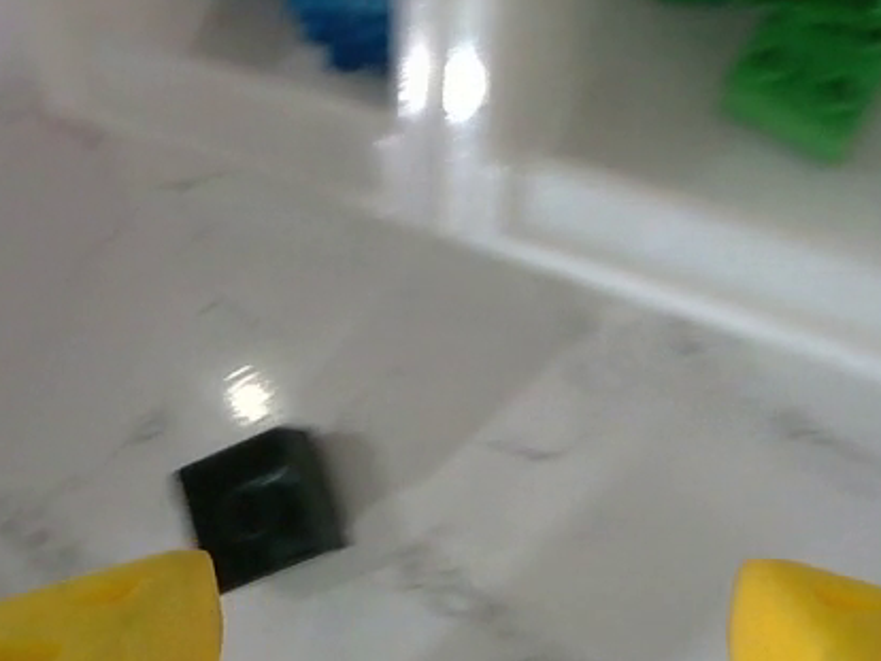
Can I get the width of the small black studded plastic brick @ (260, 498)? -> 3.3 cm.
